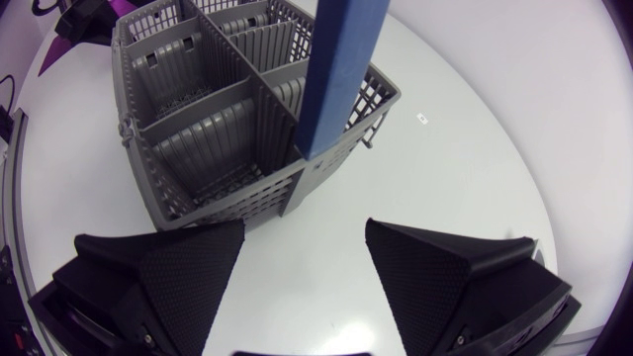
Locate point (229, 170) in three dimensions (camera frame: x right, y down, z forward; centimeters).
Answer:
(-6.9, 0.3, 19.2)

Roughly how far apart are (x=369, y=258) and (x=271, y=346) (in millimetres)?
125

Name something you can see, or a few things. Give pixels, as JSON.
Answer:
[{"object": "basket", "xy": [227, 118]}]

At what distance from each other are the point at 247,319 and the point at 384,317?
12.9 centimetres

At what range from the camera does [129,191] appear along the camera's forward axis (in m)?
0.176

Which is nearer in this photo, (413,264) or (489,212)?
(413,264)

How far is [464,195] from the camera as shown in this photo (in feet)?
0.850

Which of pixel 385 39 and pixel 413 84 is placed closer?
pixel 413 84

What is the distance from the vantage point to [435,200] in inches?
9.64

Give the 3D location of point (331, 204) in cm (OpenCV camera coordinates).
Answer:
(2.4, 3.7, 21.7)

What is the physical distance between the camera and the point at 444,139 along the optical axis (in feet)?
0.968

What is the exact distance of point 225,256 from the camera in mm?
84

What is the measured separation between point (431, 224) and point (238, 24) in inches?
12.09

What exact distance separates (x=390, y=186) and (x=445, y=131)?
0.532 feet

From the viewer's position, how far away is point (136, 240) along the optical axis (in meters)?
0.048

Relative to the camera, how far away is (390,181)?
24.2 centimetres

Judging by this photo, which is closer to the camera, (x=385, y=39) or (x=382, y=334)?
(x=382, y=334)

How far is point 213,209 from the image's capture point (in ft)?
0.282
